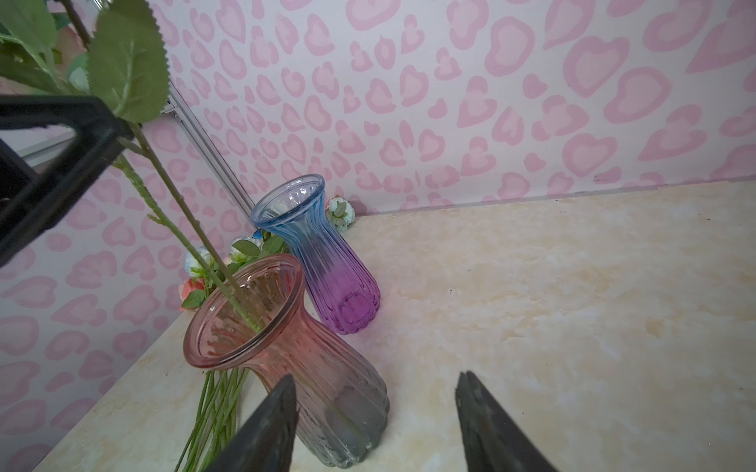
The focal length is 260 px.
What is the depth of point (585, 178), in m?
0.48
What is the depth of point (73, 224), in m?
0.56
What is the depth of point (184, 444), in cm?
38.3
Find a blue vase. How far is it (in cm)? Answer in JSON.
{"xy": [323, 253], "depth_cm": 35.3}
